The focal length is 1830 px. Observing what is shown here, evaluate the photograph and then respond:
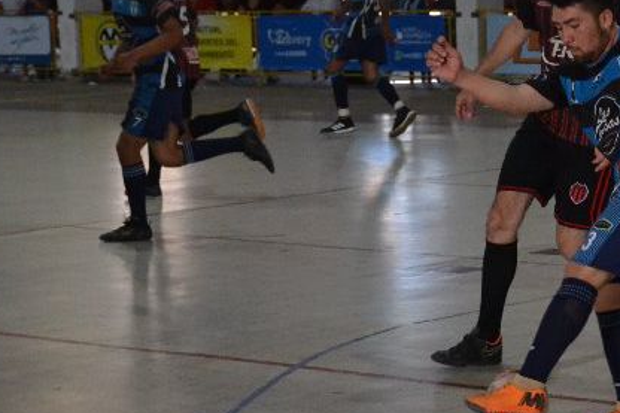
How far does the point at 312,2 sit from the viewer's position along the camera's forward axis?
25.8 m

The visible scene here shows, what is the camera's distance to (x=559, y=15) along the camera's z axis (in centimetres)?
637

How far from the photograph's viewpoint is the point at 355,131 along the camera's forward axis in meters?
18.9

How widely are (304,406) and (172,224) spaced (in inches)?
212

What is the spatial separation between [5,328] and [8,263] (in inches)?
80.7

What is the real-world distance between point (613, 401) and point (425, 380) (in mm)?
844

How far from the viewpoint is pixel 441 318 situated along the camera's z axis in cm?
896

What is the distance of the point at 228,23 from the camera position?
26.0 metres

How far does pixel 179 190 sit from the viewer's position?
47.1 feet

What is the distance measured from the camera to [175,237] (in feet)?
39.0

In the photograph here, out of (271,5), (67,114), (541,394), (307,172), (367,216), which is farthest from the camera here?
(271,5)

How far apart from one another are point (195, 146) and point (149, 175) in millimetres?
755

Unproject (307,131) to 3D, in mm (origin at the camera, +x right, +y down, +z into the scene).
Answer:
(-23, -771, 18894)

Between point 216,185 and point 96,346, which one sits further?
point 216,185

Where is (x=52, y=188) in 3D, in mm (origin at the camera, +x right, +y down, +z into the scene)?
(-2050, -143, 14551)

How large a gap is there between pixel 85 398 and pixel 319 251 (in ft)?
12.7

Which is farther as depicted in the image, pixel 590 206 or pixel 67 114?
pixel 67 114

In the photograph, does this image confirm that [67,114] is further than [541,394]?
Yes

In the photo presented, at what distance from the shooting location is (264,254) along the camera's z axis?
11.1 meters

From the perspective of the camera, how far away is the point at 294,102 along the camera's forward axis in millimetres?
22804

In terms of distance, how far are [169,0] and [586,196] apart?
5.04 m

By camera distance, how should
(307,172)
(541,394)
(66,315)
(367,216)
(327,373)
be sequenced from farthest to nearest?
(307,172)
(367,216)
(66,315)
(327,373)
(541,394)

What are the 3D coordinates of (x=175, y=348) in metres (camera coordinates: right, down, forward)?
(-0.62, 0.65, 8.39)
